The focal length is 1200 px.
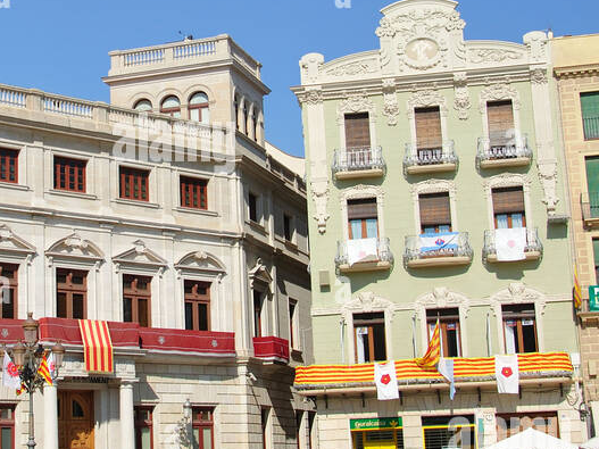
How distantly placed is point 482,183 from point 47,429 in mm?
17043

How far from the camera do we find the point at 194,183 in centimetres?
4578

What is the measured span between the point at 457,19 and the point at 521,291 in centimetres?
996

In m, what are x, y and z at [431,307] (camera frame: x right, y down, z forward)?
(4.47, 2.83, 41.99)

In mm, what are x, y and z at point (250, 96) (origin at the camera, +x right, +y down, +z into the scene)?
(-2094, -5485, 51357)

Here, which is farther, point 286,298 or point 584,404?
point 286,298

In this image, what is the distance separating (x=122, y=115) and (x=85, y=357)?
377 inches

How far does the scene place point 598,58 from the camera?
1688 inches

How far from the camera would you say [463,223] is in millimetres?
42515

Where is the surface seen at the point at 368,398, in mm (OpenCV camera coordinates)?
(2337, 5954, 41867)

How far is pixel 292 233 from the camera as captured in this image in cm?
5353

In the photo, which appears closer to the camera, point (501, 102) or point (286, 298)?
point (501, 102)

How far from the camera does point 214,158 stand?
45.9 meters

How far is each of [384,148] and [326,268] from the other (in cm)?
476

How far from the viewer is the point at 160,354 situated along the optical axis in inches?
1645

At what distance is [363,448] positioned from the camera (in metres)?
42.1

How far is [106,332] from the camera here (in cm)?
3967

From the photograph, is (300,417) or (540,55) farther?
(300,417)

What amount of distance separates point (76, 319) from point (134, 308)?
10.1 feet

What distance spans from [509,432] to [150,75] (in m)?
20.4

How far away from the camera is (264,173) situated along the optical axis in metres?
49.0
